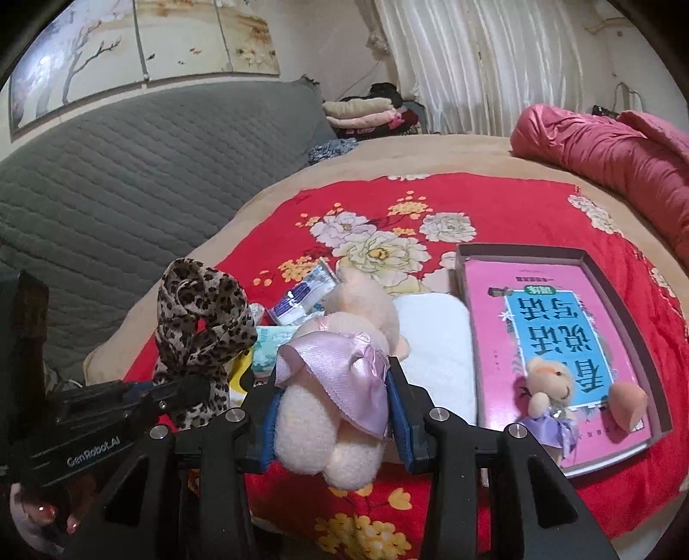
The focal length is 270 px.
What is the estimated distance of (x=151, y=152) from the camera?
556mm

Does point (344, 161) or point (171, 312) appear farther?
point (344, 161)

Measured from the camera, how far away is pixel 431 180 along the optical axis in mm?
638

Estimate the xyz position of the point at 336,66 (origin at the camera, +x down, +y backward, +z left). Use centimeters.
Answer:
(-238.6, -200.6, 3.6)

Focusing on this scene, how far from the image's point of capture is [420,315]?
0.206 meters

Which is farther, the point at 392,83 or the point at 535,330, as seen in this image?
the point at 392,83

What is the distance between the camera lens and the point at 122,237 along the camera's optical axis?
0.494m

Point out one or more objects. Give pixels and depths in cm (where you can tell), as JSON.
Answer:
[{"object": "pink book", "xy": [555, 327], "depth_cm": 22.7}, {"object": "open box", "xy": [465, 267]}, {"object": "peach coloured blob", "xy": [628, 400]}, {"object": "scarf", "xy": [202, 318], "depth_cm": 14.5}, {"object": "small bear doll", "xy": [547, 396], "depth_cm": 15.0}, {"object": "white roll", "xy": [439, 349], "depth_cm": 17.5}]

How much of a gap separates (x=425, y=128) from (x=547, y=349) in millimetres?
2727

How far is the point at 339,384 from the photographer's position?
8.1cm

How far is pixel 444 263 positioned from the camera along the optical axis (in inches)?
14.51

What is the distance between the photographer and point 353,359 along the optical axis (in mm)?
89

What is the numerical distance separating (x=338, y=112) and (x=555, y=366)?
2.030 metres

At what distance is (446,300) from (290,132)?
53.75 inches

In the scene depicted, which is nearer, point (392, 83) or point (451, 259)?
point (451, 259)

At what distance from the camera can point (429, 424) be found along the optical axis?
7.4cm

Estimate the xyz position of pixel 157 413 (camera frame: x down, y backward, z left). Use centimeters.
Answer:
(6.9, -11.6, 10.6)

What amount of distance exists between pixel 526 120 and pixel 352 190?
853mm
